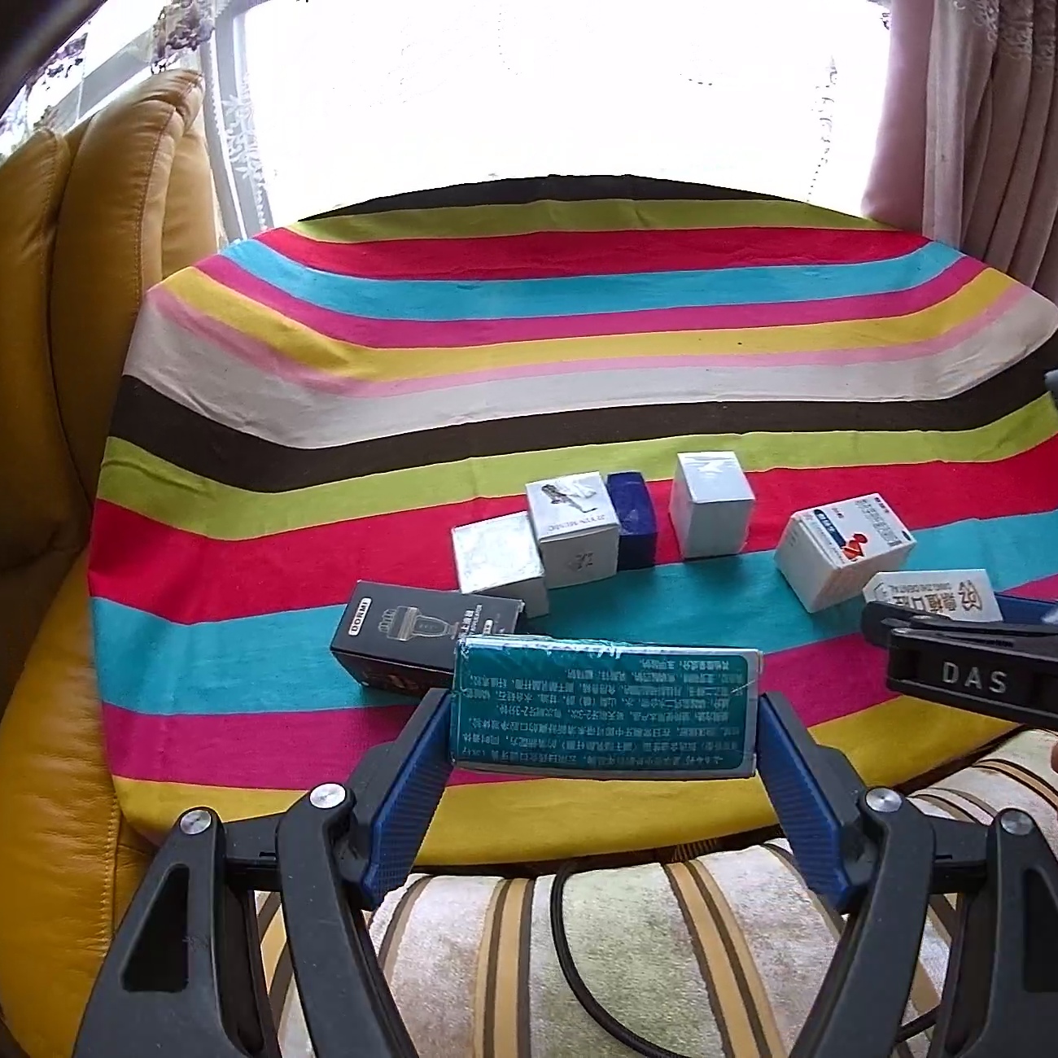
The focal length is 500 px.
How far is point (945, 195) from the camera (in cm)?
38.2
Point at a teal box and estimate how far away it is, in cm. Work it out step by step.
Position in the image: (605, 709)
Edge pixels: (600, 779), (608, 641)
Apparent size = √((608 − 600)² + (779 − 641)²) = 138 px
Real size ≈ 3.0 cm
Depth = focal length × real size / apparent size = 500 × 3.0 / 138 = 10.9 cm
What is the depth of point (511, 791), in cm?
19.6
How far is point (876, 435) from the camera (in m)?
0.363
